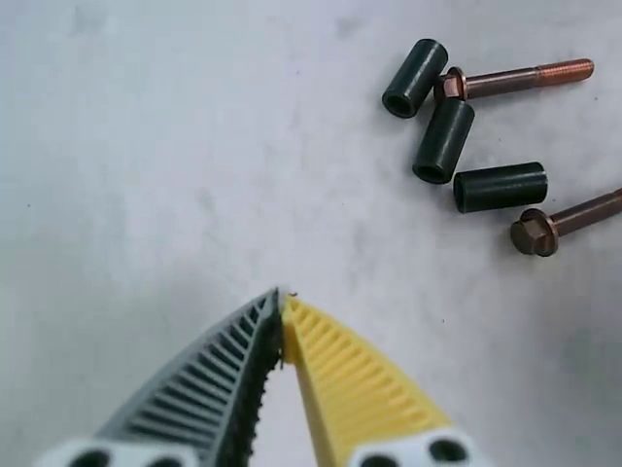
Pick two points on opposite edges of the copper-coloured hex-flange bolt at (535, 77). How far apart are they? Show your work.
Real size ≈ 6.8 cm
Edge pixels: (436, 85), (591, 74)
Apparent size = √((591 − 436)² + (85 − 74)²) = 155 px
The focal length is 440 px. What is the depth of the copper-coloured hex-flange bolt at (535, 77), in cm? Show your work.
Distance from the camera = focal length × real size ÷ apparent size = 440 × 6.8 ÷ 155 = 19.3 cm
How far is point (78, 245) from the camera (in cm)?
18.6
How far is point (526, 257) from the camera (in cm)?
17.4
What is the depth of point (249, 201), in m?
0.187
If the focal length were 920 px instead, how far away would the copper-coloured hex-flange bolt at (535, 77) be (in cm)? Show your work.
Distance from the camera = focal length × real size ÷ apparent size = 920 × 6.8 ÷ 155 = 40.4 cm
